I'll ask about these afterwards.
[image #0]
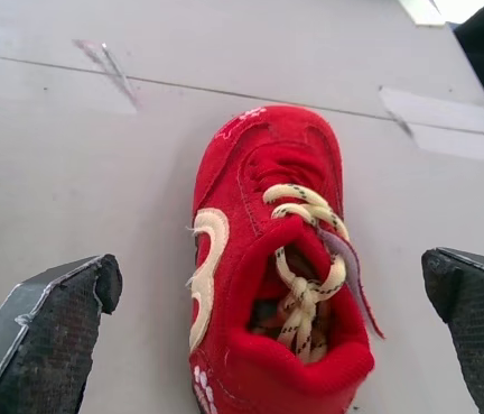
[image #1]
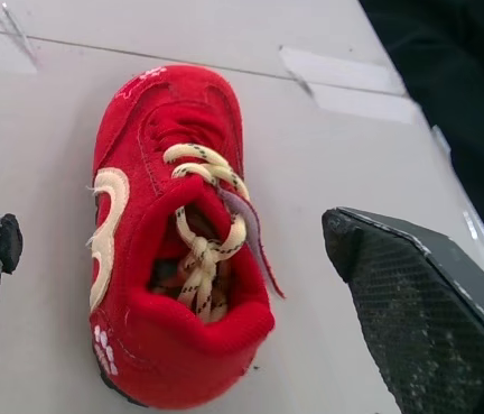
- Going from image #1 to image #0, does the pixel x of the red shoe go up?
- Yes.
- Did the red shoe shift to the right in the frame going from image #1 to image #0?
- Yes.
